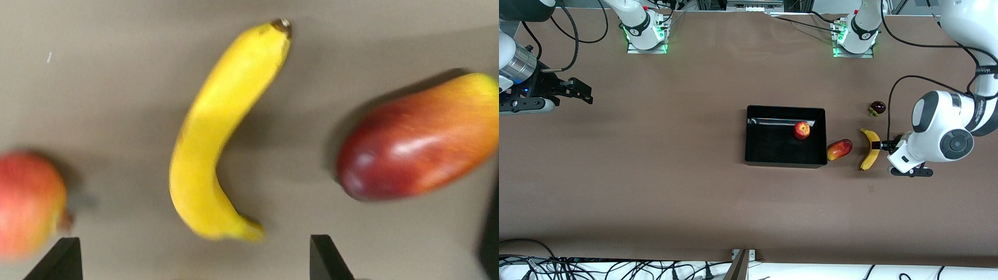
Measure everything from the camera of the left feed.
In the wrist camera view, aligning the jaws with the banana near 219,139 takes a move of 8 mm right and 24 mm up.
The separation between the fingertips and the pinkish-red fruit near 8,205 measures 178 mm.
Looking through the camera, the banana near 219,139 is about 269 mm away.
